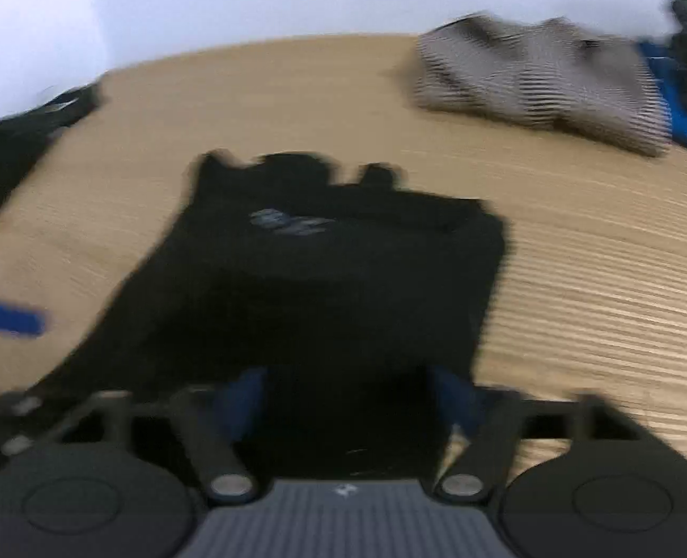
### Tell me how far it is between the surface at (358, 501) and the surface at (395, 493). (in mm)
7mm.

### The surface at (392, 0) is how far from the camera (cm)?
47.3cm.

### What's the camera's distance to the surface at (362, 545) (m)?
0.045m.

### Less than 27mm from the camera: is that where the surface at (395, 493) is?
Nope.

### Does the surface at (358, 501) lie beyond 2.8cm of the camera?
Yep.

